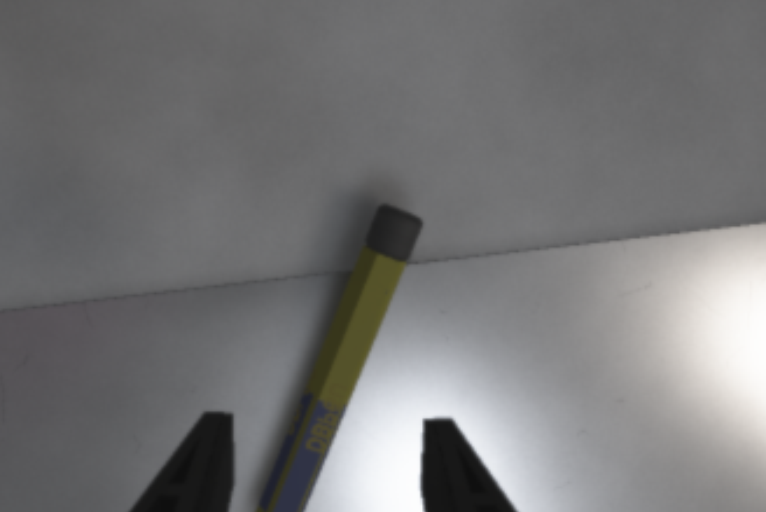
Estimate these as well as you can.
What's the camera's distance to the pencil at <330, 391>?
6.2 inches
